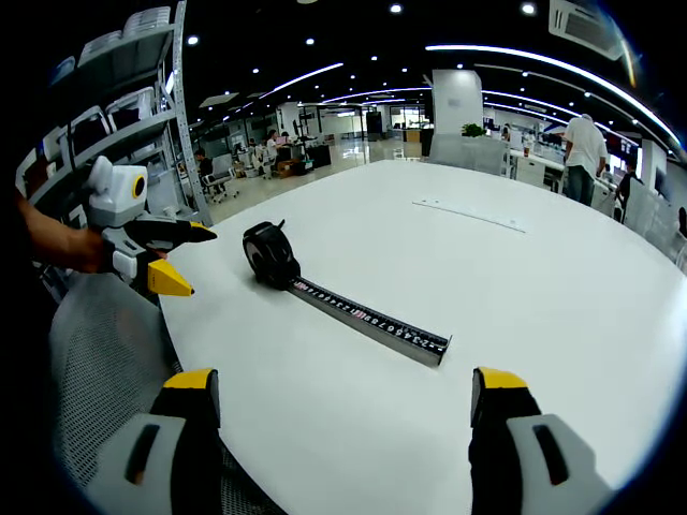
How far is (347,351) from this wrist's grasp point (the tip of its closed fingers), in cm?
10.1

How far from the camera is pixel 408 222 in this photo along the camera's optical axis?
453 millimetres

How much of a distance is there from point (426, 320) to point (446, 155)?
51.21 inches

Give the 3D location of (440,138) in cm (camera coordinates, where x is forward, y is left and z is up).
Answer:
(118.6, -58.8, 80.1)

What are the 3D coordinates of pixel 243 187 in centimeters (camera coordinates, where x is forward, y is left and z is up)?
(441.7, 229.1, 173.1)

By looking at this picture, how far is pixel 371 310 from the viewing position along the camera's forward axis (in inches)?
9.82

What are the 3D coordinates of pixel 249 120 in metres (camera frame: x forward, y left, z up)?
(5.021, 2.756, 4.096)

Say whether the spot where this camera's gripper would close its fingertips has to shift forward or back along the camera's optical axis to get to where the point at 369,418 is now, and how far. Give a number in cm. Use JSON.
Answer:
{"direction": "forward", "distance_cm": 3.5}

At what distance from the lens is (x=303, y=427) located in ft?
0.513

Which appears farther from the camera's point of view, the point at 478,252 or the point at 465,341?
the point at 478,252

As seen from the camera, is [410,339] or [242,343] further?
[242,343]

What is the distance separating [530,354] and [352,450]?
20.6 cm

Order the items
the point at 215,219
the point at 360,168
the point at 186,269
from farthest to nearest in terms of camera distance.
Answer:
the point at 215,219 > the point at 360,168 > the point at 186,269

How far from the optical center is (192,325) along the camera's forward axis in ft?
0.871

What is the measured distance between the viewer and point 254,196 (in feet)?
11.768

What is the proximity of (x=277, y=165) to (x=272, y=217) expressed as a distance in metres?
4.638

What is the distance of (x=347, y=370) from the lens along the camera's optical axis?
0.203 m

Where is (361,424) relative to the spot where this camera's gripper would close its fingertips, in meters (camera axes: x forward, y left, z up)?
(0.031, -0.008, -0.071)

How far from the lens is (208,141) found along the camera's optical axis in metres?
4.732

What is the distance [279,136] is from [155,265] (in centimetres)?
567.4

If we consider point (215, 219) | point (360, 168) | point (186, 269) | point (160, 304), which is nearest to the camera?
point (160, 304)

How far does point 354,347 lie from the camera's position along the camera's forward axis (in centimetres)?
22.6

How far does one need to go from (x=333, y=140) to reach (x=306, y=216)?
18.298 ft

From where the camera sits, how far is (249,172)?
4.801 m

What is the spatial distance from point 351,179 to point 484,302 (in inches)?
26.60

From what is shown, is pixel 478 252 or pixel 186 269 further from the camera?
pixel 186 269

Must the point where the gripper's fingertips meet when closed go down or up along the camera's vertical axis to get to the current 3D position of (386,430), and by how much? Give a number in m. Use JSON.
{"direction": "down", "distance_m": 0.074}
